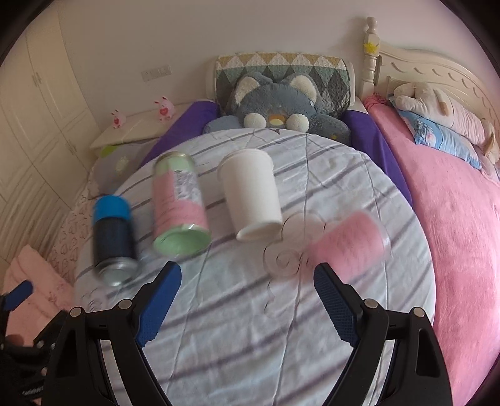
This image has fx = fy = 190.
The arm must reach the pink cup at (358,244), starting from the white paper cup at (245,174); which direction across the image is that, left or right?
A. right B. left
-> A
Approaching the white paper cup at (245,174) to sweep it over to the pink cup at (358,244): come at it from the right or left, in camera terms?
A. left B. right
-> A
